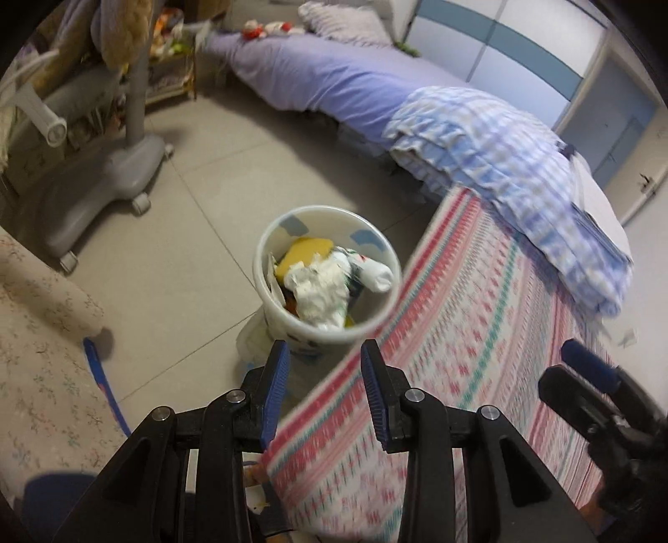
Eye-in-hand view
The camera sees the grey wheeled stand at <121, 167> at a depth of 0.587 m.
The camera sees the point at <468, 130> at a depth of 0.412 m.
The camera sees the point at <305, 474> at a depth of 0.191 m.
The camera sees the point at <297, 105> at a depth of 0.811 m.
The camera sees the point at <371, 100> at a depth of 0.589 m.
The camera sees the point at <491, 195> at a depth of 0.434 m.
